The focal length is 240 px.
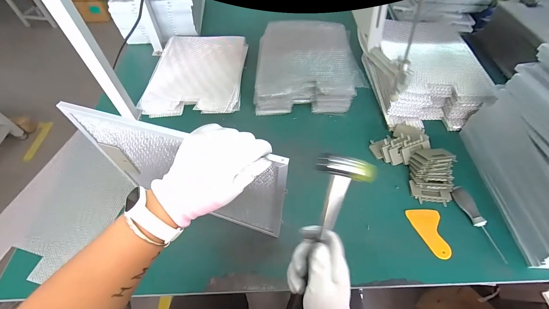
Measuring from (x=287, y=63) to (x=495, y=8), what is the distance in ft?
2.586

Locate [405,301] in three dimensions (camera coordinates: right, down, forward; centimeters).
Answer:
(56.0, 63.1, 104.5)

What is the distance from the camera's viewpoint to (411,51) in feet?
2.192

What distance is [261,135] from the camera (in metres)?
0.686

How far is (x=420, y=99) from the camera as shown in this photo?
0.631 m

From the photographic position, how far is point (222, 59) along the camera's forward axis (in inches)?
31.04

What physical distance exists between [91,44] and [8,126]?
57.70 inches

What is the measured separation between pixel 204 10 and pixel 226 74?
0.456 metres

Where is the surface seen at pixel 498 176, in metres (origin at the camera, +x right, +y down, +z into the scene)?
(0.496, 0.049, 0.539)

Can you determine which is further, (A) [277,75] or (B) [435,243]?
(A) [277,75]

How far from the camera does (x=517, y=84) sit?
1.484ft

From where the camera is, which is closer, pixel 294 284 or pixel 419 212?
pixel 294 284

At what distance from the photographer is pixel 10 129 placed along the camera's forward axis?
1.415 metres

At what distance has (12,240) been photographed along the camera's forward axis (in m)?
0.514

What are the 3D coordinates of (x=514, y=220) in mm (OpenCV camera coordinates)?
(496, 137, 504)

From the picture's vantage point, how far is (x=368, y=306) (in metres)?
1.094

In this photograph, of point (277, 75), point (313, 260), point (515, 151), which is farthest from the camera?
point (277, 75)

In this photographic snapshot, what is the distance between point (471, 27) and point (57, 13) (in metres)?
1.187

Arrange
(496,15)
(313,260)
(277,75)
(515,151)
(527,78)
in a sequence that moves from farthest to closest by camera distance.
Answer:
(496,15), (277,75), (515,151), (527,78), (313,260)

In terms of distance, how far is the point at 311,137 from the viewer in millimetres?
683

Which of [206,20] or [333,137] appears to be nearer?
[333,137]

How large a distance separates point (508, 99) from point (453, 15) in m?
0.584

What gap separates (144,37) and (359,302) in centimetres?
105.5
